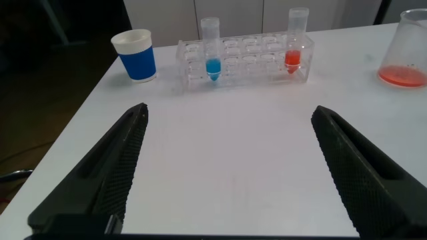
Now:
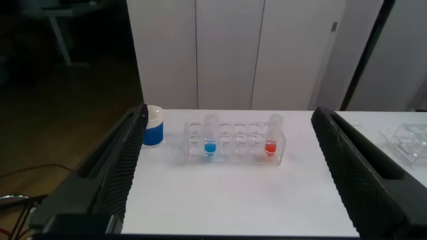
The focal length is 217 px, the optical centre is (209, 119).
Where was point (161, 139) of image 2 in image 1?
[154, 72]
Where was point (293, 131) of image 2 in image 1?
[318, 49]
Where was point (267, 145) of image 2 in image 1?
[287, 56]
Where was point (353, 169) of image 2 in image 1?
on the gripper
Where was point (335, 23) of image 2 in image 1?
out of view
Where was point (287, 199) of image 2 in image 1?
hidden
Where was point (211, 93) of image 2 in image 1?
hidden
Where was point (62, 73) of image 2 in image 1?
[61, 53]
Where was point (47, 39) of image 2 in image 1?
[40, 19]
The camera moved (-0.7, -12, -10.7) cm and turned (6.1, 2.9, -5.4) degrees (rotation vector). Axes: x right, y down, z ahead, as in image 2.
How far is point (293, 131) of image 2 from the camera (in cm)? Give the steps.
Match in image 1: (318, 49)
Lens distortion: small
With the camera's turn undone = (318, 49) rotated by (-6.1, -2.9, 5.4) degrees = (307, 84)
Disparity in y = 84 - 131 = -47 px
Pixels from centre = 84 - 119 = -35 px
Depth = (focal length * move down - pixels from centre * move ahead) / disparity = (217 * (-12) - (-35) * (-10.7)) / (-47) = (-2604 - 374.5) / (-47) = -2978.5 / (-47) = 63.4 cm
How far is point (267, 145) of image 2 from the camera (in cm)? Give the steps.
Match in image 1: (287, 56)
Lens distortion: small
With the camera's turn undone = (287, 56) rotated by (-6.1, -2.9, 5.4) degrees = (277, 88)
Disparity in y = 88 - 145 = -57 px
Pixels from centre = 88 - 119 = -31 px
Depth = (focal length * move down - pixels from centre * move ahead) / disparity = (217 * (-12) - (-31) * (-10.7)) / (-57) = (-2604 - 331.7) / (-57) = -2935.7 / (-57) = 51.5 cm
